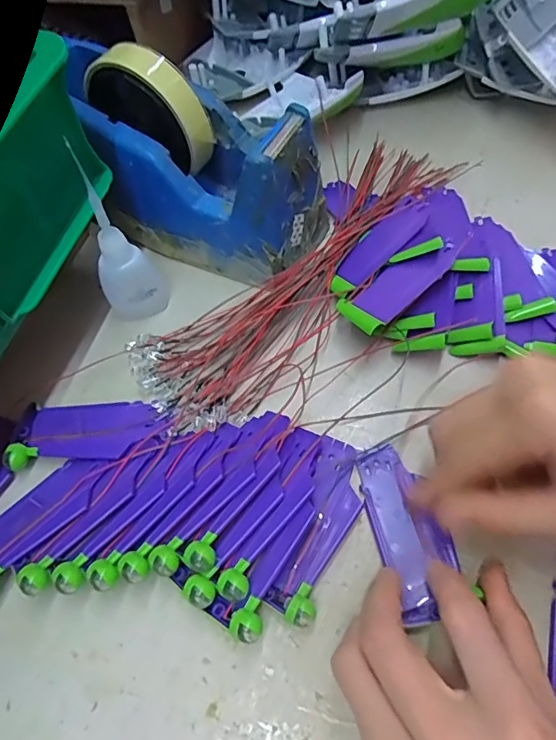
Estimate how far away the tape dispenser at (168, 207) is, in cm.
31.8
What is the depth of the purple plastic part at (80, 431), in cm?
28.2
